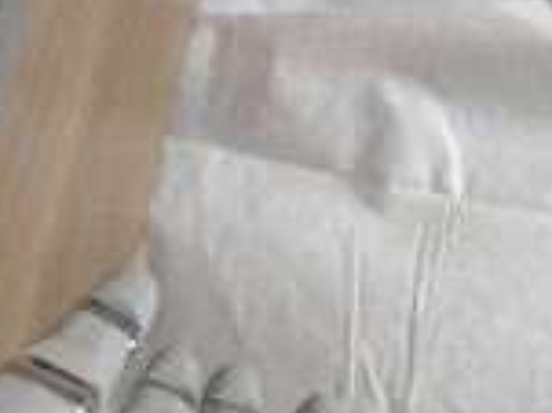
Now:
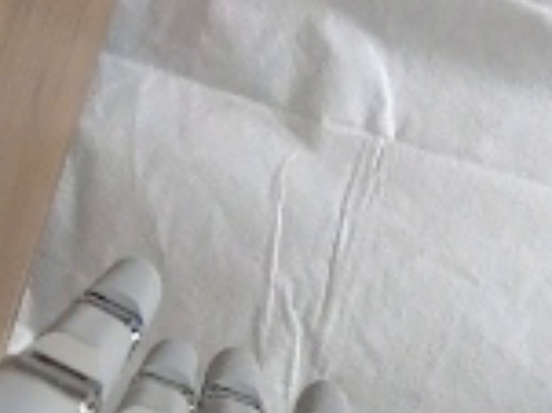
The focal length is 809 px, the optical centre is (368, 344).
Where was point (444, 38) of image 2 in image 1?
[506, 91]
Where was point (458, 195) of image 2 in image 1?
[533, 248]
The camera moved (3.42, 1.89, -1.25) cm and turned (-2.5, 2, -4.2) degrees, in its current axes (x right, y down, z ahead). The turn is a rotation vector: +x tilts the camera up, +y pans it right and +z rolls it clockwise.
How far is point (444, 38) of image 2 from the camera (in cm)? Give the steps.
Match in image 1: (506, 91)
Lens distortion: small, but non-square pixels can throw off triangulation
Estimated depth ≈ 55.5 cm
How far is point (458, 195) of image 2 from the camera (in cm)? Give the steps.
Match in image 1: (533, 248)
Lens distortion: small, but non-square pixels can throw off triangulation
Estimated depth ≈ 55.5 cm
